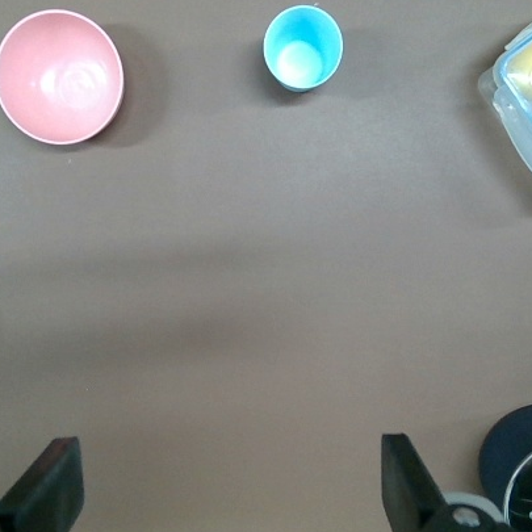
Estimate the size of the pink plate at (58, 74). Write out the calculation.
Physical span ≈ 13.3 cm
Edges: (13, 122), (103, 32)
Span in pixels = √((103 − 13)² + (122 − 32)²) = 127 px
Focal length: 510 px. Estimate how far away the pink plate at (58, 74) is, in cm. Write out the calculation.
Depth = focal length × physical span ÷ span in pixels = 510 × 13.3 ÷ 127 = 53.4 cm
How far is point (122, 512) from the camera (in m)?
0.646
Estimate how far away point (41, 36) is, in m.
0.527
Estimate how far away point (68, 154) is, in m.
0.587
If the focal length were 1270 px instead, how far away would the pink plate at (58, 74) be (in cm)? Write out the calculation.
Depth = focal length × physical span ÷ span in pixels = 1270 × 13.3 ÷ 127 = 133.0 cm
